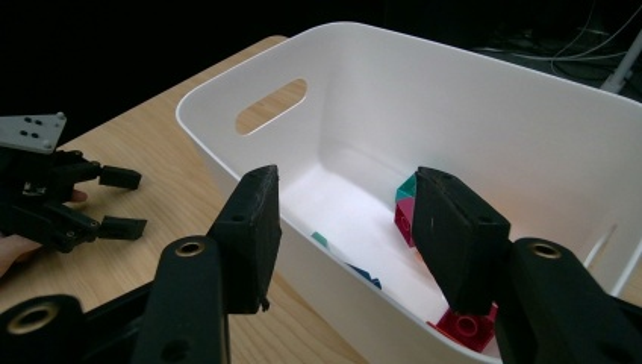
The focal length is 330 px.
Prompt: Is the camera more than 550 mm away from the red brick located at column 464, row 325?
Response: no

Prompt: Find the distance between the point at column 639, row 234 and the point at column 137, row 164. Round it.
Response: 47 cm

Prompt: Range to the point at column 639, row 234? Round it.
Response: 13 cm

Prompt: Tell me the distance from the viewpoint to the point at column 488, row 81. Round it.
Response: 23 cm

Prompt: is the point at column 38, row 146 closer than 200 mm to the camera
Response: no

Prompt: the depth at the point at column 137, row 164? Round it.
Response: 43 cm

